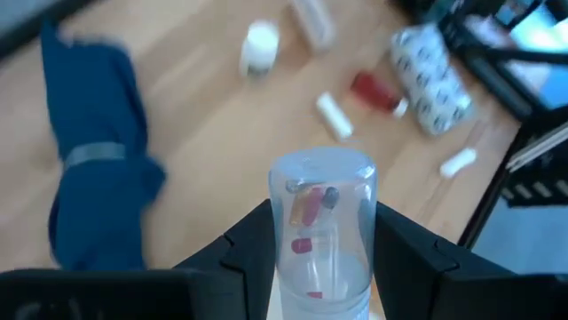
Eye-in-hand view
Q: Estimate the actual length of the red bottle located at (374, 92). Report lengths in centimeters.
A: 10.7cm.
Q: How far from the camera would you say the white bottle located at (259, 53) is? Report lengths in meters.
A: 0.395m.
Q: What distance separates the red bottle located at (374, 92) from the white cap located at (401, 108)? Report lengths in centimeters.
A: 5.8cm.
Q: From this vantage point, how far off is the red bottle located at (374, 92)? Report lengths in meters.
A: 0.512m.
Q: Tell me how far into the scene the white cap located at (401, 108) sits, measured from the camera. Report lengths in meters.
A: 0.514m.
